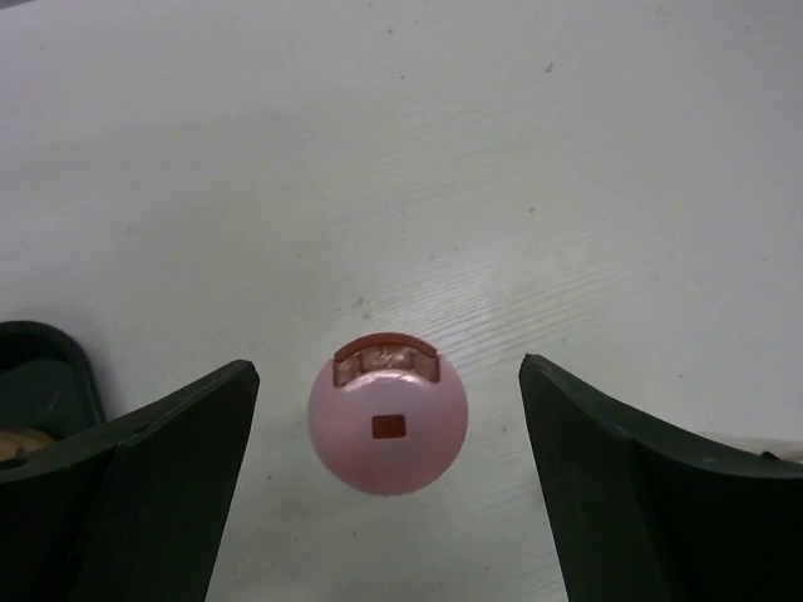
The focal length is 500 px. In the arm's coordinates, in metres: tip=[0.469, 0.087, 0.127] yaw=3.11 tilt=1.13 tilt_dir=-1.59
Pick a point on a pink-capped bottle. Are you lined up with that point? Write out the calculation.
Pink-capped bottle: at (387, 427)
Where the gripper would land if lowered straight down: (387, 369)
Error right in the image ≈ 0.001 m
Error up in the image ≈ -0.017 m
Image right, in the arm's axes = (cos(yaw), sin(yaw)) = (cos(3.11), sin(3.11)) = (-1.000, 0.032)
Image up, in the arm's axes = (-sin(yaw), cos(yaw)) = (-0.032, -1.000)
Move = error right × image right + error up × image up = 0.001 × (-1.000, 0.032) + (-0.017) × (-0.032, -1.000) = (0.000, 0.017) m
Goal = tip + move = (0.469, 0.087) + (0.000, 0.017) = (0.469, 0.104) m
Distance to move = √(0.000² + 0.017²) = 0.017 m
Lined up (within 0.02 m)? 0.017 < 0.02, so yes
